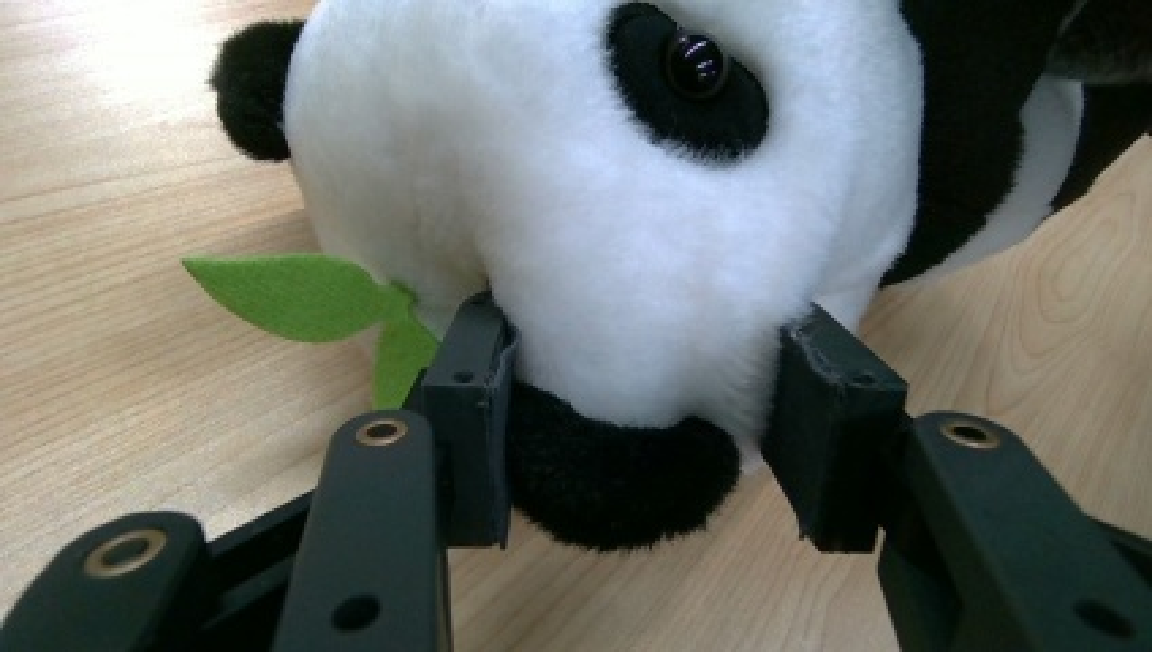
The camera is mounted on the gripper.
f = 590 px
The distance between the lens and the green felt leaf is 0.109 m.
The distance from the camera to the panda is 0.090 m.
